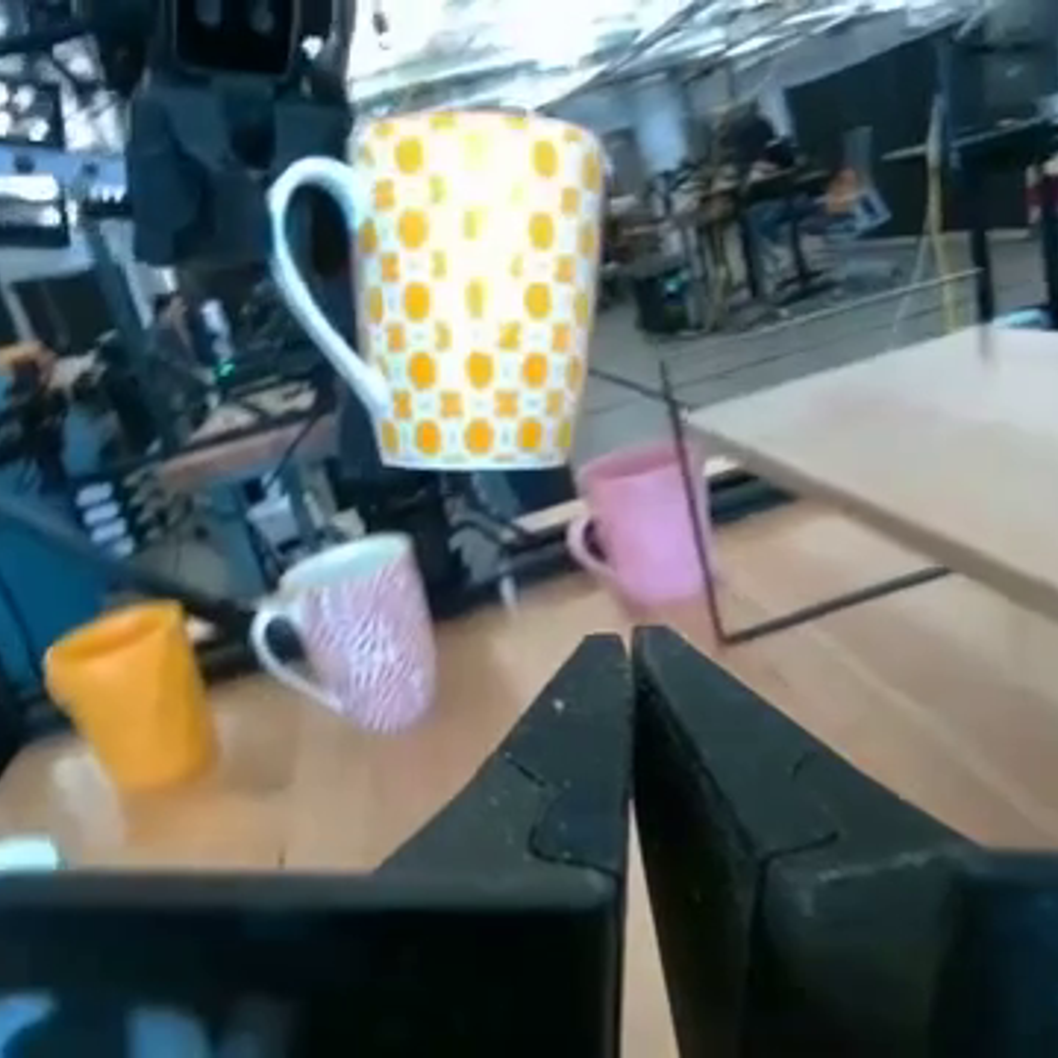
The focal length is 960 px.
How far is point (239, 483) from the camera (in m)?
2.070
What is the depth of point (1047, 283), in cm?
358.7
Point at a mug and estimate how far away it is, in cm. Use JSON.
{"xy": [468, 186], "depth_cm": 27.9}
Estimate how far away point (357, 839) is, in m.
0.492
